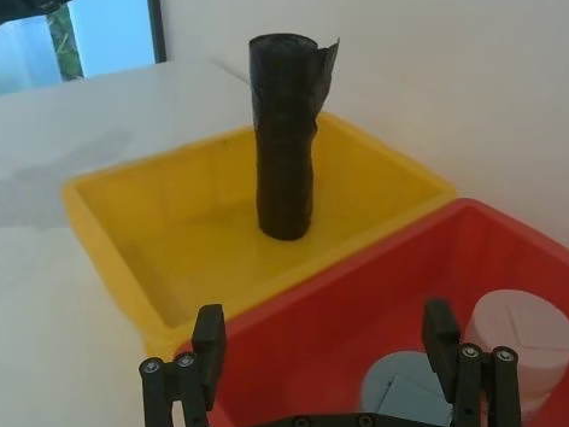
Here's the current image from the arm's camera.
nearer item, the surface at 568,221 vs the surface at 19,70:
surface at 568,221
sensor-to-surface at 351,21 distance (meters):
0.472
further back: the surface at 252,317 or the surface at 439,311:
surface at 252,317
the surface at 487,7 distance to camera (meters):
0.357
